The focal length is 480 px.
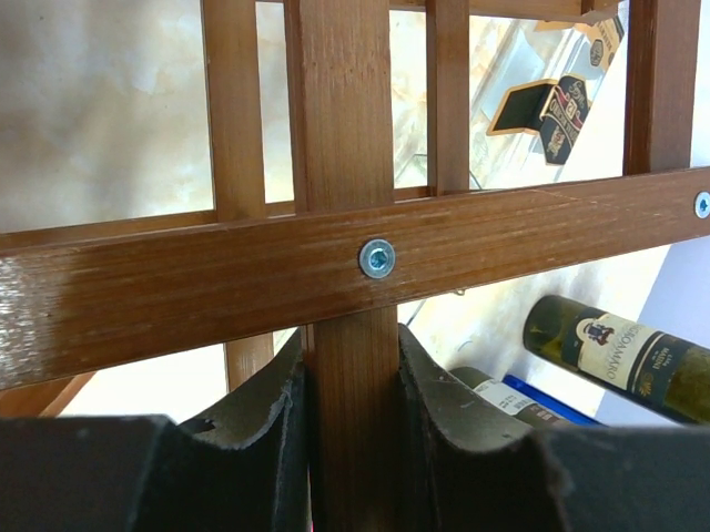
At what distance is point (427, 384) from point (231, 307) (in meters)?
0.039

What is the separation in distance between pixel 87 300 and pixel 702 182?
0.153m

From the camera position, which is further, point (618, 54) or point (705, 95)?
point (705, 95)

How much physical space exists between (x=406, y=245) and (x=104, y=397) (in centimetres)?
24.3

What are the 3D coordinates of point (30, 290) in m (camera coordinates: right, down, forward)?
(-0.050, 0.004, 0.073)

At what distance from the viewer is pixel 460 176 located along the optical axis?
0.163 m

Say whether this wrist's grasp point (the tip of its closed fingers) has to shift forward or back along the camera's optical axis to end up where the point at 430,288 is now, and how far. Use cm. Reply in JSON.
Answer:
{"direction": "back", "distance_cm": 4.9}

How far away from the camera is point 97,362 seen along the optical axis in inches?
3.09

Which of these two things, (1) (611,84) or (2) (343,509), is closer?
(2) (343,509)

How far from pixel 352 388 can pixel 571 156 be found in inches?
18.59

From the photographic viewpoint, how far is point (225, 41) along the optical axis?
17.1cm

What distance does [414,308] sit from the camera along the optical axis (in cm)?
41.1

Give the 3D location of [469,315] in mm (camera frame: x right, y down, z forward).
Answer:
(111, 48, 463)

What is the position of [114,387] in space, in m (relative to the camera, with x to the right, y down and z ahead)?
(-0.137, 0.069, 0.271)

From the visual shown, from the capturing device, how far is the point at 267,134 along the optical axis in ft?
0.930

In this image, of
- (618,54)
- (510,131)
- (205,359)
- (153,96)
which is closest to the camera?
(153,96)

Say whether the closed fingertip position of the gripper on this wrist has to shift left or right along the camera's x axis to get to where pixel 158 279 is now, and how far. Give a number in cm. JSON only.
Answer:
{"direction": "left", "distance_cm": 3.3}

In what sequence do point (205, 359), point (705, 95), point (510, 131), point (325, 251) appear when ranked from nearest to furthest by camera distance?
point (325, 251) < point (205, 359) < point (510, 131) < point (705, 95)

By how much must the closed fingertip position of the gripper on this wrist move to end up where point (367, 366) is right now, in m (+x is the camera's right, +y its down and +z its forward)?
(0.003, 0.002, -0.048)

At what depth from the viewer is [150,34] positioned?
0.231 m

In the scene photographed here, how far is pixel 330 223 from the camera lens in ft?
0.295

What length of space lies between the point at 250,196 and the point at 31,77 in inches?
4.71

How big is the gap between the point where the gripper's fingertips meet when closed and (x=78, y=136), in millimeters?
171

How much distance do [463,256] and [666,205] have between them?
66mm

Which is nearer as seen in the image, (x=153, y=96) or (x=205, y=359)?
(x=153, y=96)

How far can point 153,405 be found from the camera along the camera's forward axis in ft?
0.949

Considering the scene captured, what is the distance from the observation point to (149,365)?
28.0 cm
